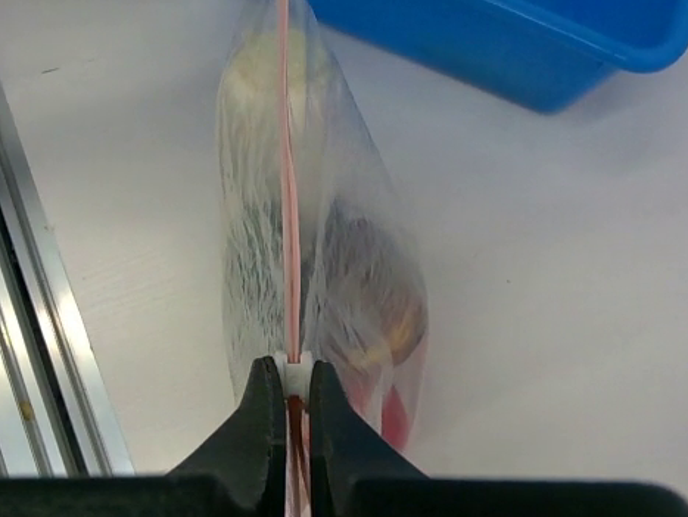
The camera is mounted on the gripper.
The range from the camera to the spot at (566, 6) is 57 centimeters.
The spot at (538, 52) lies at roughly 46 centimeters from the camera.
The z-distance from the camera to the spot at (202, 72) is 50 centimeters.
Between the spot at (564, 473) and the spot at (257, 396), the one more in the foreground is the spot at (257, 396).
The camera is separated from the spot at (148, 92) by 49 centimeters.
